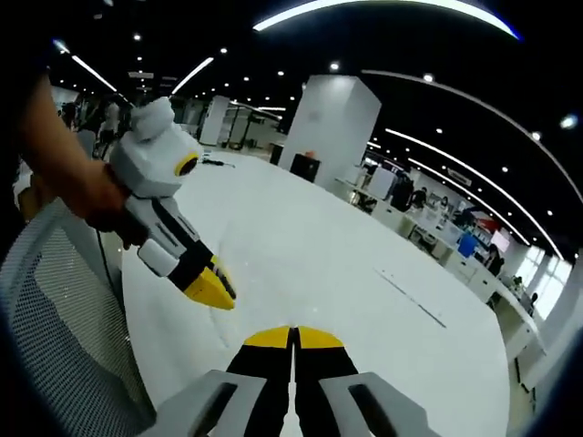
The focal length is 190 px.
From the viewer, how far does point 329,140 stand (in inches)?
105.39

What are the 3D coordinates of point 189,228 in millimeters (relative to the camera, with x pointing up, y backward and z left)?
(4, -180, 107)

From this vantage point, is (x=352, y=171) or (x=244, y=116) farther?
(x=244, y=116)

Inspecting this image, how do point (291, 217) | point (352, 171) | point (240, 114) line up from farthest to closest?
point (240, 114) > point (352, 171) > point (291, 217)

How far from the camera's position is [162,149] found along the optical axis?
11.3 cm

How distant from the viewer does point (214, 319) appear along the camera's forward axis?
9.07 inches

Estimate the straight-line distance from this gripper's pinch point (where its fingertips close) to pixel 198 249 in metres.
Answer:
0.12

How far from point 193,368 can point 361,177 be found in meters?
2.96

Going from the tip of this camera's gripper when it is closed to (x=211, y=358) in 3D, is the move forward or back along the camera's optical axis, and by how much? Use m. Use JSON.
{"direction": "forward", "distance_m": 0.052}

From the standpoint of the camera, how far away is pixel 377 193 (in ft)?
8.24

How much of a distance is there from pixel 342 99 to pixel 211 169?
8.516ft

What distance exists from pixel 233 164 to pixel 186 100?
5.78 metres

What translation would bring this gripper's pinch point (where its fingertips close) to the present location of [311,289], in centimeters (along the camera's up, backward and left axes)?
(-5.7, -23.5, -2.7)

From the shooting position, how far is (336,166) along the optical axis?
3.01 m

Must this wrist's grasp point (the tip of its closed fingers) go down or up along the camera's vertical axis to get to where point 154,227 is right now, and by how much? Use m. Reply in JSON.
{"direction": "up", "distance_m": 0.059}

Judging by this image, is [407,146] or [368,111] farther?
[407,146]

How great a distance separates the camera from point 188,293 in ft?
0.48

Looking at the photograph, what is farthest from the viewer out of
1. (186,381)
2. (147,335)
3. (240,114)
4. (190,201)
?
(240,114)

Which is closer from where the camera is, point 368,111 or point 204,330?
point 204,330

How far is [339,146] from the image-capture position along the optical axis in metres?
2.83

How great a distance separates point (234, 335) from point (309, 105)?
3.44 meters

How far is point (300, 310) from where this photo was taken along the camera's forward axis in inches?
11.97

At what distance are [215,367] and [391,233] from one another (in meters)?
1.05

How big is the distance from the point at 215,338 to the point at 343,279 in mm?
317

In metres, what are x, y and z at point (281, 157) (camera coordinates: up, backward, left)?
(1.342, -3.245, 0.199)

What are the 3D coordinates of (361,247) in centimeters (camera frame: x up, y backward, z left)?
(-5.2, -64.2, -24.1)

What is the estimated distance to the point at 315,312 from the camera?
1.021 feet
